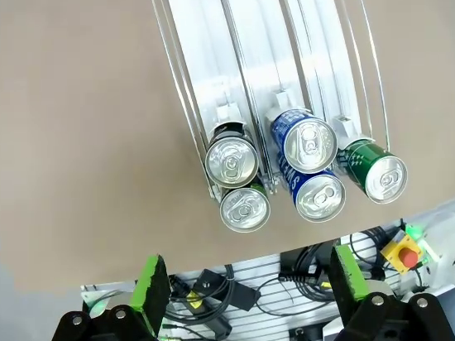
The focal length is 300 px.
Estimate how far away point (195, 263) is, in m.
0.479
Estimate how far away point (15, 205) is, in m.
0.450
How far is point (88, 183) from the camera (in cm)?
43.4
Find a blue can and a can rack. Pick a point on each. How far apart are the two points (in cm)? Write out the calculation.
Blue can: pixel (304, 137), depth ~ 26.5 cm
Can rack: pixel (296, 31), depth ~ 35.3 cm
Offset across the image ~ 15.5 cm
Depth offset = 35.3 - 26.5 = 8.8 cm
Distance = sqrt(offset across the image**2 + depth offset**2) = sqrt(15.5**2 + 8.8**2) = 17.8 cm
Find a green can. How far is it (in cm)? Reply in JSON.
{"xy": [373, 169], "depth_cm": 27.2}
